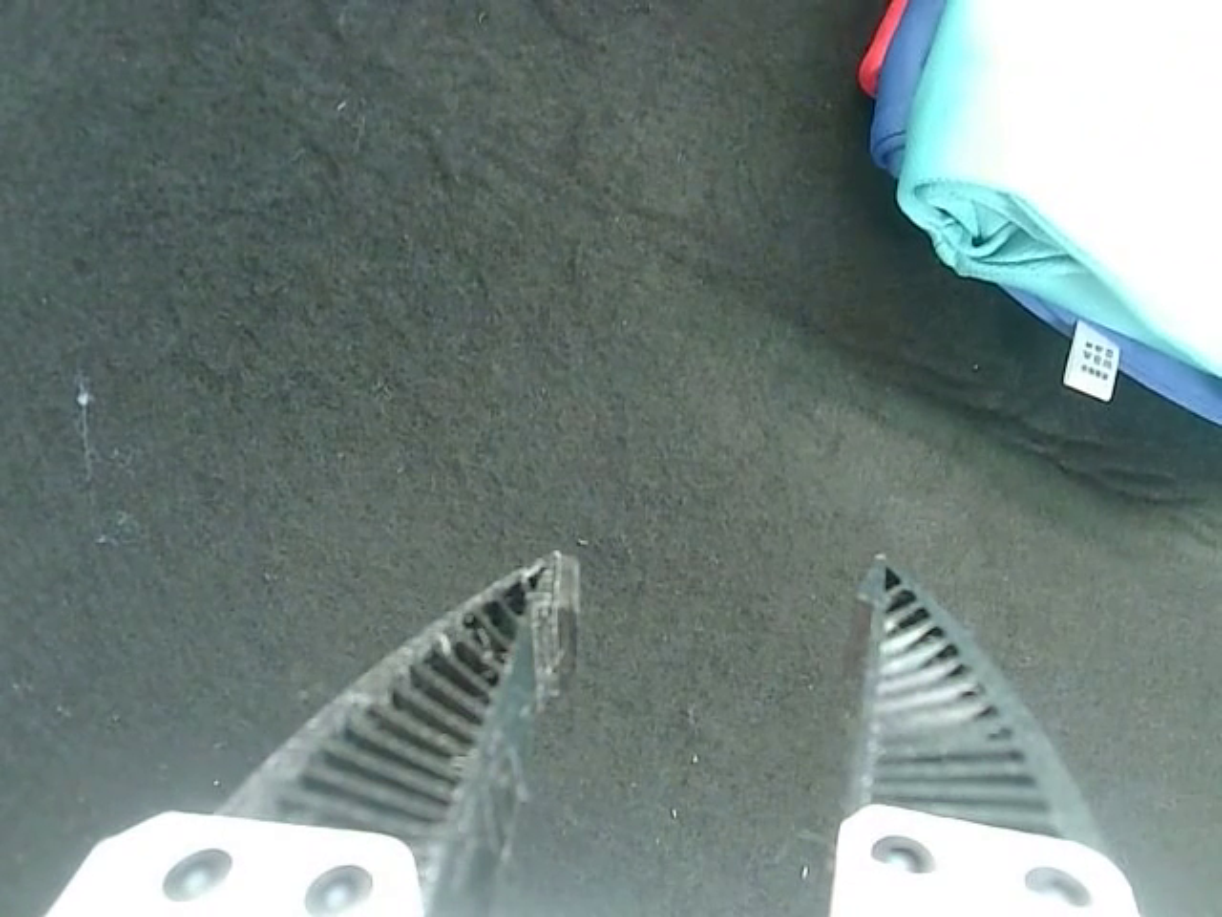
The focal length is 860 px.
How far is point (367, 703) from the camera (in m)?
0.10
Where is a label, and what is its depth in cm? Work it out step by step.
Position in the image: (1089, 362)
Edge pixels: (1085, 395), (1101, 336)
Size in pixels = sqrt((1101 - 1085)**2 + (395 - 336)**2) = 61 px
Physical size ~ 1.7 cm
Depth = focal length * physical size / size in pixels = 860 * 1.7 / 61 = 24.0 cm
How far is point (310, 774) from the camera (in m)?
0.09
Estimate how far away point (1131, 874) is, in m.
0.24
